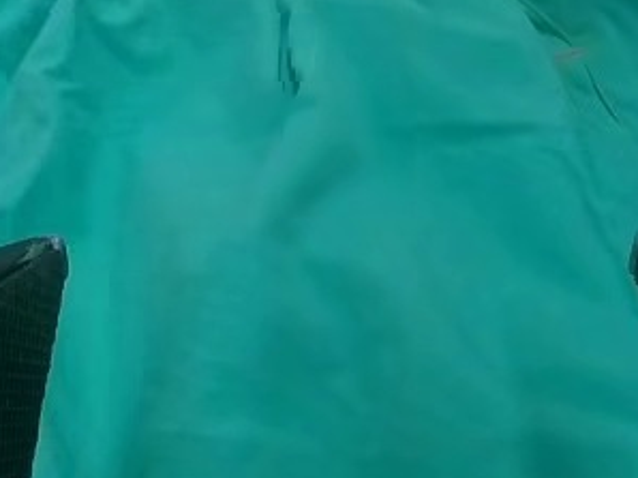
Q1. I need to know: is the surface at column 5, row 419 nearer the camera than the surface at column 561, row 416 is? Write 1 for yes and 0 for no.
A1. 1

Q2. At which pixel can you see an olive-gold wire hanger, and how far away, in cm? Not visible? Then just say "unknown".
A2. unknown

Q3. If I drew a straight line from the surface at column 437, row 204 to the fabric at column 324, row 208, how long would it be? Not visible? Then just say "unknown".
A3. About 2.6 cm, straight-line.

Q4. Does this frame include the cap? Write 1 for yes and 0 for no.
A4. 0

